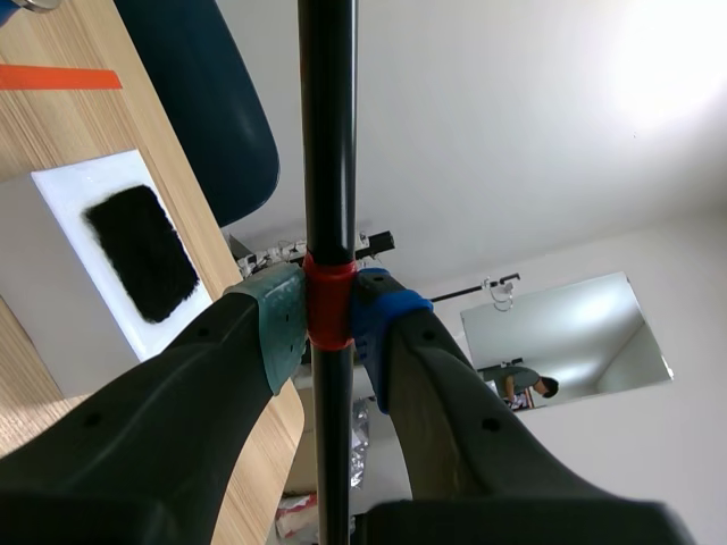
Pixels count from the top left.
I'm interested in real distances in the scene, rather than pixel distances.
distance between the spot at pixel (364, 441) and the spot at pixel (260, 245): 120 centimeters.
direct distance the spot at pixel (261, 513)–the spot at pixel (133, 78): 54 centimeters.
the spot at pixel (133, 78) depth from viewpoint: 51 centimeters.
distant one of the spot at pixel (632, 359), the spot at pixel (627, 81): The spot at pixel (632, 359).
depth reading for the spot at pixel (364, 441): 242 centimeters.
farther object (the spot at pixel (261, 513) | the spot at pixel (389, 439)): The spot at pixel (389, 439).
the spot at pixel (260, 245) distance from viewpoint: 237 centimeters.
